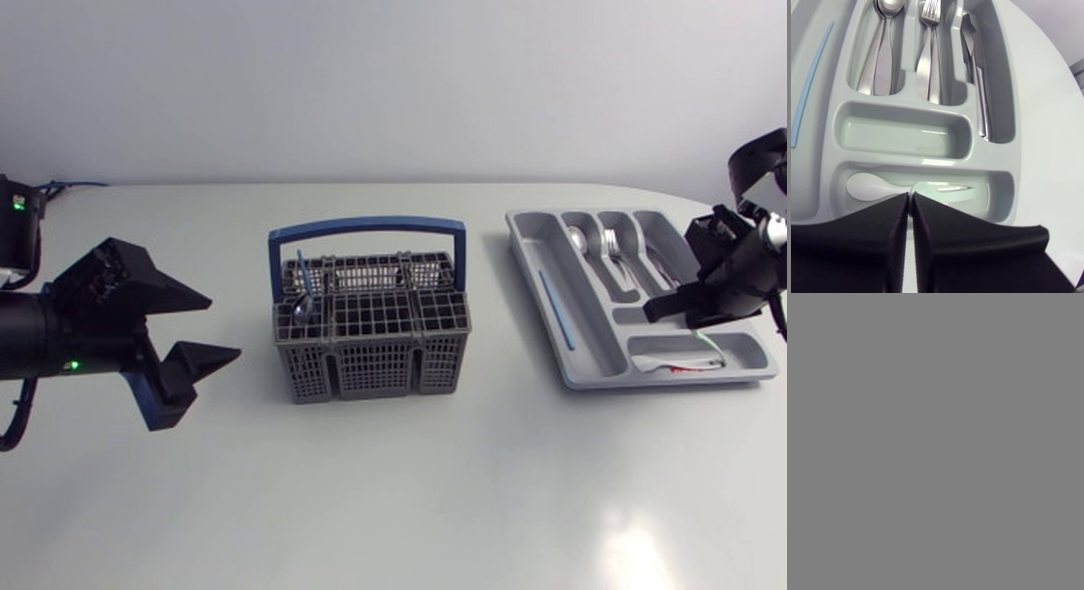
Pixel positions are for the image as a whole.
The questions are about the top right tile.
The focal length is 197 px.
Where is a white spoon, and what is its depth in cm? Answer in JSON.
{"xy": [870, 183], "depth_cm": 18.7}
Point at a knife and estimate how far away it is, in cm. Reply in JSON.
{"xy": [977, 79], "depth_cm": 24.8}
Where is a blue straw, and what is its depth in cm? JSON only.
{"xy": [808, 84], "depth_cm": 19.5}
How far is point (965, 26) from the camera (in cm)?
26.7
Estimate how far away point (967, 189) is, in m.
0.214
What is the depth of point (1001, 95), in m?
0.224
